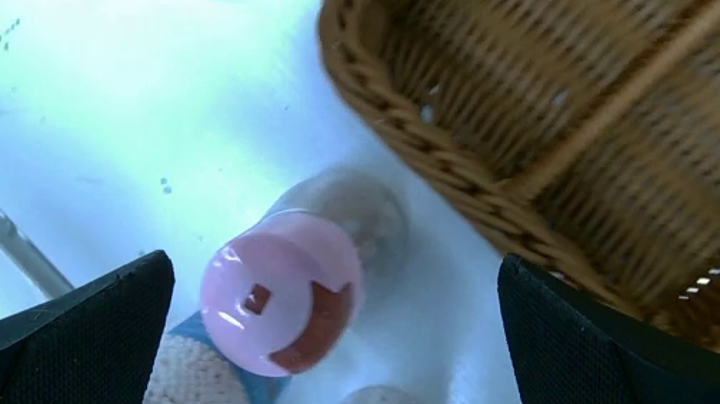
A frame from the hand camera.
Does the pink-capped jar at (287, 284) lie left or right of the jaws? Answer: left
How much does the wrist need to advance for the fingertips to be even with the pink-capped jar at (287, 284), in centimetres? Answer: 0.6 centimetres ahead.
